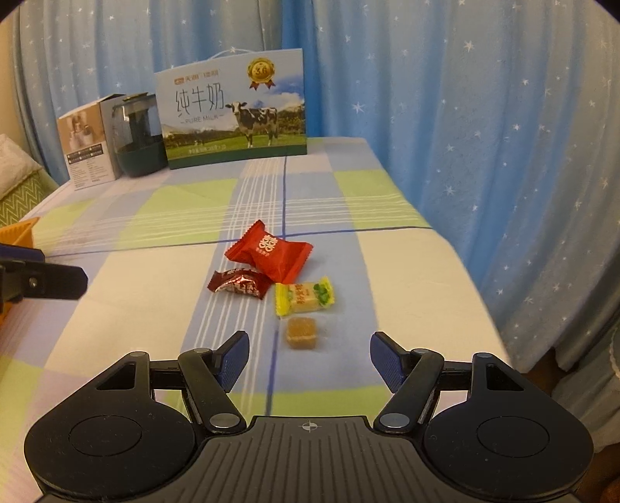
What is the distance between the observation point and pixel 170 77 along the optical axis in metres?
0.396

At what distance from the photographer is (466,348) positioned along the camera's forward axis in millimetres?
189

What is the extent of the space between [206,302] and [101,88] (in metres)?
1.048

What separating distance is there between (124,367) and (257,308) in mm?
159

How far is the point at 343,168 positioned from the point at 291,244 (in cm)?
24.5

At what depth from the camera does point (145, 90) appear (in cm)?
68.2

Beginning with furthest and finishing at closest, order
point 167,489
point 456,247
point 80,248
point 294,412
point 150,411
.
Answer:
1. point 456,247
2. point 80,248
3. point 294,412
4. point 150,411
5. point 167,489

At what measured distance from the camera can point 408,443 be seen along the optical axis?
0.161 ft

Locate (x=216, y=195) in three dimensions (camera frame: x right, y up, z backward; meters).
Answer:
(-0.131, 0.103, -0.393)

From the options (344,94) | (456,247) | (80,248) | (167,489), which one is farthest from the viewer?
(456,247)

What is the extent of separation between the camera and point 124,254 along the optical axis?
297 mm

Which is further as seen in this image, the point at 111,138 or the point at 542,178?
the point at 542,178

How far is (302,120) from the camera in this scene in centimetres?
47.0

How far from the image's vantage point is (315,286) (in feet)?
0.762

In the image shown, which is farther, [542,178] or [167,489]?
[542,178]

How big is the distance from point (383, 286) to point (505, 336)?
1004 millimetres

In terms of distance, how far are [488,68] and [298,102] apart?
44.6cm

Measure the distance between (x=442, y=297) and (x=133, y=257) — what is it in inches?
12.77

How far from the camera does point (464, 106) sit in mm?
521

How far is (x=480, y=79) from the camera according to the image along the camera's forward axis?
46.3 cm

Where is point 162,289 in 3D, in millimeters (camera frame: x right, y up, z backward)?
(-139, -20, -251)

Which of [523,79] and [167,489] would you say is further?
[523,79]

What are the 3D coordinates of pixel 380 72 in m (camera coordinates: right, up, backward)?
(0.162, 0.443, -0.537)
